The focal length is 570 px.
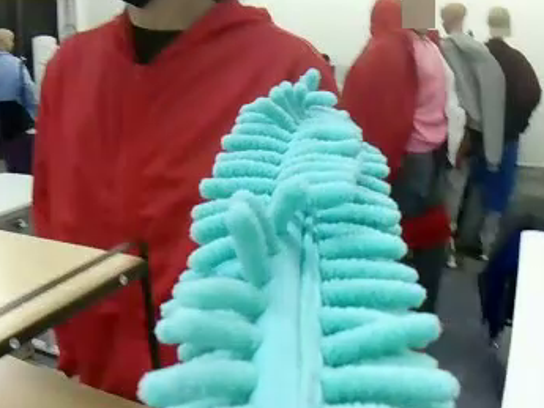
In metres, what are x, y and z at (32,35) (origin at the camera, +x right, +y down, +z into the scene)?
(-3.309, -2.364, 7.146)

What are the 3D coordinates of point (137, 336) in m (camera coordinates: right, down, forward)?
(-0.192, 0.188, 0.778)

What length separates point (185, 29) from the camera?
0.736 metres

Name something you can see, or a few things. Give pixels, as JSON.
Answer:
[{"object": "duster", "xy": [300, 358]}]

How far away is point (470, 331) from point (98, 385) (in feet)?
7.119

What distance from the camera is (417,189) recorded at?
2322 millimetres

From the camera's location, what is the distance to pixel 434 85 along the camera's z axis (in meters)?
2.272

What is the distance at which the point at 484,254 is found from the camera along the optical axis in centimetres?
342.4

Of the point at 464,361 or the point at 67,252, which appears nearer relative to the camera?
the point at 67,252

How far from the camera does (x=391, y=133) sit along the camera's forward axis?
2217mm

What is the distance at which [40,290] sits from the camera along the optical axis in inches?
16.99

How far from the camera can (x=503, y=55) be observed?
9.801 feet

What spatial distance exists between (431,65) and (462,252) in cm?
155.8

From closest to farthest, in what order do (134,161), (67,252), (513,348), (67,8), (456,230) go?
(67,252) → (134,161) → (513,348) → (456,230) → (67,8)

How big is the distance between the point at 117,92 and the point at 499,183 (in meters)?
2.971

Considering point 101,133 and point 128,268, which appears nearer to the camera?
point 128,268

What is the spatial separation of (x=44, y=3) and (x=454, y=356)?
7008 millimetres

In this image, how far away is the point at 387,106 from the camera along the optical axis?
2.196 m
